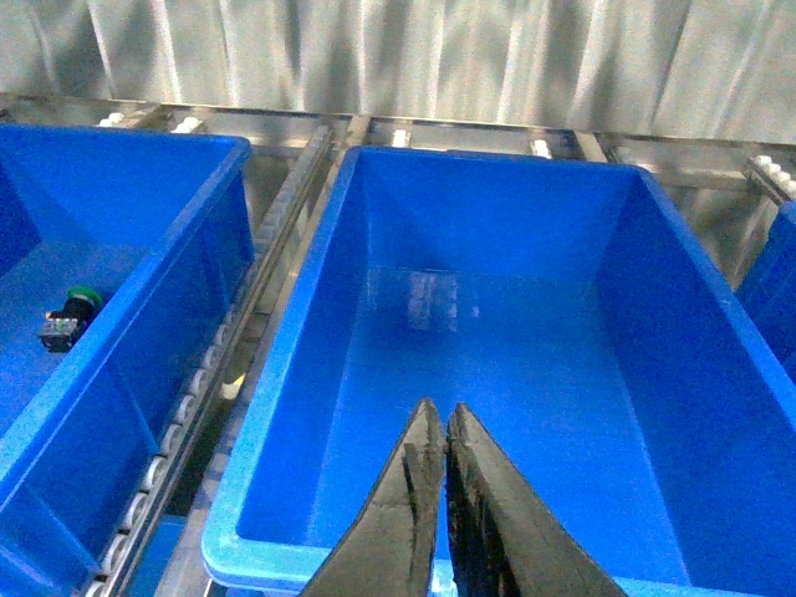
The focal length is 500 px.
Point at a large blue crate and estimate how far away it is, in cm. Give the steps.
Location: (280, 398)
Endpoints: (262, 370), (786, 374)
Size in the image = √((786 − 262)² + (374 − 370)²) = 524 px
True size ≈ 35.9 cm
Distance = focal length × true size / size in the image = 500 × 35.9 / 524 = 34.3 cm
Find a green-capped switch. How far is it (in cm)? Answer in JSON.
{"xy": [69, 316], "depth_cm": 55.3}
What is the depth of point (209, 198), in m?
0.508
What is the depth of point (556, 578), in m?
0.059
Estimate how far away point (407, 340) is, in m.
0.605
